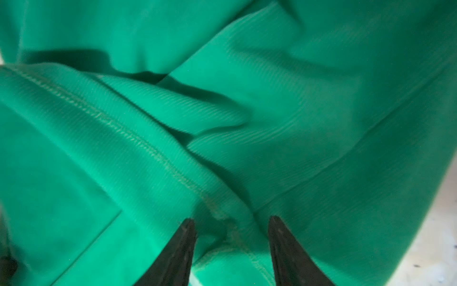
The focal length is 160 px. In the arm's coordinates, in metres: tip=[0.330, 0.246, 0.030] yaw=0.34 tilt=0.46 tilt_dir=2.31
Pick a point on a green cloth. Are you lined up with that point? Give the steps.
Green cloth: pixel (227, 113)
Going straight down, the gripper lands at: (230, 226)
Error right in the picture ≈ 0.000 m
Error up in the picture ≈ 0.065 m
Picture right, in the arm's axes = (cos(yaw), sin(yaw)) = (cos(0.34), sin(0.34)) = (0.943, 0.333)
Picture up, in the arm's axes = (-sin(yaw), cos(yaw)) = (-0.333, 0.943)
Move = error right × picture right + error up × picture up = 0.000 × (0.943, 0.333) + 0.065 × (-0.333, 0.943) = (-0.022, 0.061) m
Target = tip + move = (0.330, 0.246) + (-0.022, 0.061) = (0.308, 0.307) m
Distance to move = √((-0.022)² + 0.061²) = 0.065 m
Lined up (within 0.02 m)? 0.065 ≥ 0.02, so no
